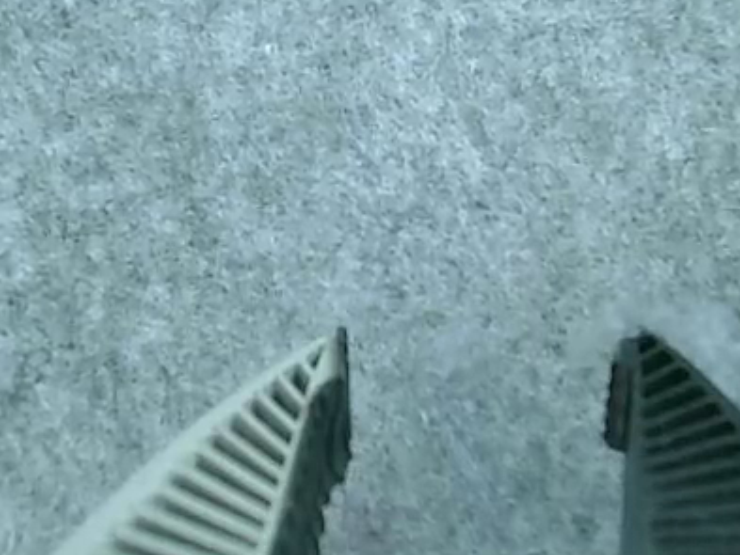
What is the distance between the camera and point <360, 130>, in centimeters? 17.8 centimeters
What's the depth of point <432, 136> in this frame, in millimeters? 178 millimeters
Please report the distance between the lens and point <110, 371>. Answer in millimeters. 178 millimeters
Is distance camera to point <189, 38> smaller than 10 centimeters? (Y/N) N
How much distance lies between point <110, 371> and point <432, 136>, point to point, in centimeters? 8.2 centimeters
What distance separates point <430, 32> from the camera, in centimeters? 17.7 centimeters
